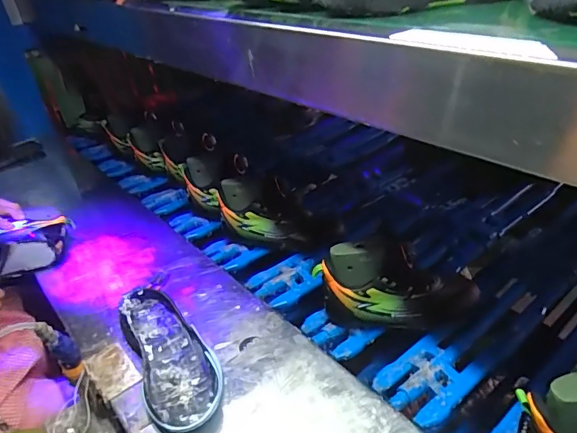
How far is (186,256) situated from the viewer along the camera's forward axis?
0.825 metres

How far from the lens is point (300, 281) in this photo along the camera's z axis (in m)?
0.784

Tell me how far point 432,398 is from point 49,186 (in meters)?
1.222

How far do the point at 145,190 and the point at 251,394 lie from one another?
2.330ft

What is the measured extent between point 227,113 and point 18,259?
0.809 metres

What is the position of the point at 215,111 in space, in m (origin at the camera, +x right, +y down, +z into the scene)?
(-0.228, -0.326, 1.471)

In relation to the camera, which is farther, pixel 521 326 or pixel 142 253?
pixel 142 253

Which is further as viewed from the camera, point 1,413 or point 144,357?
point 1,413

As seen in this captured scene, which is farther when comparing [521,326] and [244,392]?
[521,326]

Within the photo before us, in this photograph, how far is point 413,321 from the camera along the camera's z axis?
0.661 m

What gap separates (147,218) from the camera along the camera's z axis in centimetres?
100.5

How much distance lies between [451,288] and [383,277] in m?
0.119

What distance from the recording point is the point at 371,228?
0.882m

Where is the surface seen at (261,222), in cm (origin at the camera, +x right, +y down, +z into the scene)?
(-4.9, 1.2, 85.6)

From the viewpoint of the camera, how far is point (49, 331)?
0.549m

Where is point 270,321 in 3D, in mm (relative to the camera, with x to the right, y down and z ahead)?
(-26, 149, 667)

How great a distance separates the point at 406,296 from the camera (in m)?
0.654

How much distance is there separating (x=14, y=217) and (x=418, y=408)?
73.1cm

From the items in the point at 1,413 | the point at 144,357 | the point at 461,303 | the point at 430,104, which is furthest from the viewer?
the point at 1,413

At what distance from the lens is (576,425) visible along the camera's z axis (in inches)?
16.92

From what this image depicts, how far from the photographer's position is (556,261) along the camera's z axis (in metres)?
0.785

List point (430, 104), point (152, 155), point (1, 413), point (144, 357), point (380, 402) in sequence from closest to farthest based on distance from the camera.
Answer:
point (430, 104), point (380, 402), point (144, 357), point (1, 413), point (152, 155)

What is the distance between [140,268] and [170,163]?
34.1cm
